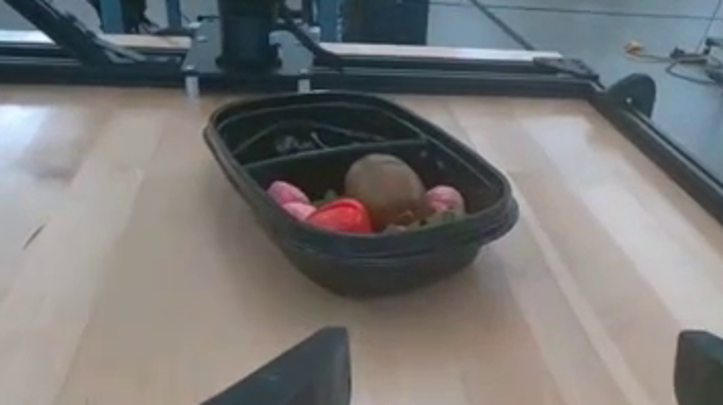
In this picture, how far from the camera is the surface at (290, 204)? 417 millimetres.
In this picture, how far from the camera is the surface at (255, 17)? 653 millimetres.
In this picture, how far from the camera is the surface at (699, 53)? 3329 millimetres.
In this picture, how far from the camera is the surface at (194, 320)? 371 millimetres.
